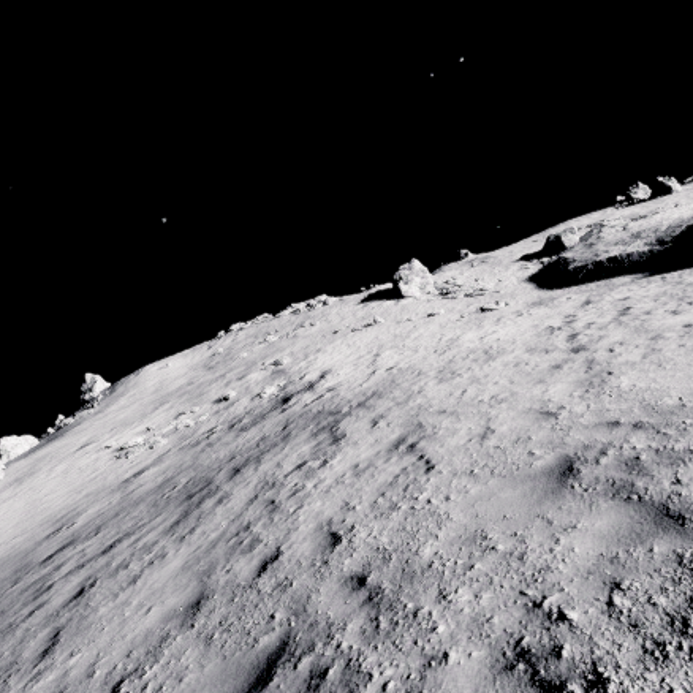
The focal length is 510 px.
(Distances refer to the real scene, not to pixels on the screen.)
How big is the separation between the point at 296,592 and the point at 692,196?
216 ft

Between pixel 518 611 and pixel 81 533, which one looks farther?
pixel 81 533

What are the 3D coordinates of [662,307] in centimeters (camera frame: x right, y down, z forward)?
(899, -107, 1558)

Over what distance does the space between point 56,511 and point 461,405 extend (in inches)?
638

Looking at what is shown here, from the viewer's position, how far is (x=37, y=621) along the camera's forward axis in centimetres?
878

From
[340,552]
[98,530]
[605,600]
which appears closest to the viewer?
[605,600]

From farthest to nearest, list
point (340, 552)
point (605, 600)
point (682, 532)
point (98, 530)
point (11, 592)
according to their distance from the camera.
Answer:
1. point (98, 530)
2. point (11, 592)
3. point (340, 552)
4. point (682, 532)
5. point (605, 600)

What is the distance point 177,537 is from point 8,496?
18.5 metres

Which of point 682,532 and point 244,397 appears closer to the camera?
point 682,532

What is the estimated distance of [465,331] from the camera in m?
26.0

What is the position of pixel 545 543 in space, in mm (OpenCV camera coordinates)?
(1879, 1915, 5047)

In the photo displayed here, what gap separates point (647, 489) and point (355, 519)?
146 inches

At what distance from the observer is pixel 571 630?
3.82 m

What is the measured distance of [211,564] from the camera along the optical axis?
7.95 m

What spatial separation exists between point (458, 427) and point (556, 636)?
5.89 meters

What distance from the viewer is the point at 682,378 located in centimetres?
818

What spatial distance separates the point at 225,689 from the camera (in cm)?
483

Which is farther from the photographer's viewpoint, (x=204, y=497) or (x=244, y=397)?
(x=244, y=397)

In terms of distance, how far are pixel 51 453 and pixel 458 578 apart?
3072 centimetres

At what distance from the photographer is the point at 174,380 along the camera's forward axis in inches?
1700

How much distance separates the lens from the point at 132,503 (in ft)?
47.6

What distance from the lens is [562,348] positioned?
13.7 meters

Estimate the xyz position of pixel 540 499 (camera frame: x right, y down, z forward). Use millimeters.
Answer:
(2161, 1753, 5953)
